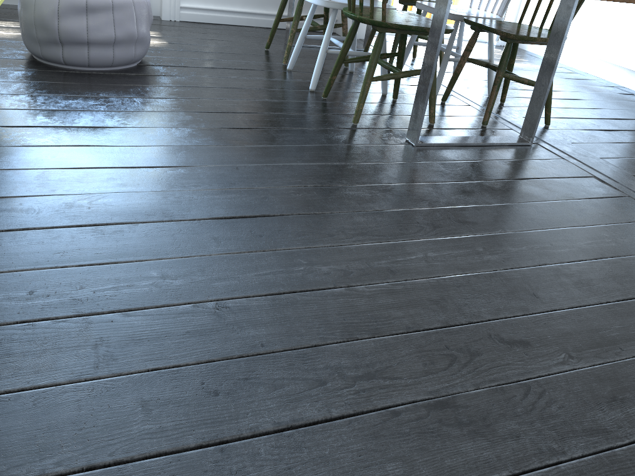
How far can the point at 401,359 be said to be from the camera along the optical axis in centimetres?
114

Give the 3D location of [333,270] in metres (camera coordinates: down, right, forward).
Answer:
(0.08, 0.04, 1.38)

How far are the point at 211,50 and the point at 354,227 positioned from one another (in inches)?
80.7

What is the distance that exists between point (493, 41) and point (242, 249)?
226cm

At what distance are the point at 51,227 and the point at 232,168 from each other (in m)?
0.61

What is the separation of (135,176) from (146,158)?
142 mm

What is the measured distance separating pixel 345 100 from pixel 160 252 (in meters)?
1.58

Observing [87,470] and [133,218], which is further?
[133,218]

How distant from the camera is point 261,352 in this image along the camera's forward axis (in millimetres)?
1103

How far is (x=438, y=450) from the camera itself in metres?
0.97

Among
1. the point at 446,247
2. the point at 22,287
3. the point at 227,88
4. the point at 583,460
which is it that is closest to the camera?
the point at 583,460

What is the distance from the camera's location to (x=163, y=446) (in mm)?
899

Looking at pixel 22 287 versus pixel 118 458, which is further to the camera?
pixel 22 287

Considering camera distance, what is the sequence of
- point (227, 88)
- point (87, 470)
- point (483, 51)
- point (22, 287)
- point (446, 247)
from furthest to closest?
point (483, 51)
point (227, 88)
point (446, 247)
point (22, 287)
point (87, 470)

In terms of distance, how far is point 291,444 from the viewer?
94 cm

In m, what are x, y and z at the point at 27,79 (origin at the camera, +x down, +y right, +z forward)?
(-0.67, -1.23, 2.27)

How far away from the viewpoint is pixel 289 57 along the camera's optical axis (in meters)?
3.10

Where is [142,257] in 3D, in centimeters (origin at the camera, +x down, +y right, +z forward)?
(5, -41, 131)

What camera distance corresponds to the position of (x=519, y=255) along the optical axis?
158 cm

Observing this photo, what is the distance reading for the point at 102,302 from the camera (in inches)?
45.6

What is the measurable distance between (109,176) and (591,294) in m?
1.38

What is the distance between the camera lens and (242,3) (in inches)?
153

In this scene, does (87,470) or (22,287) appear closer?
(87,470)
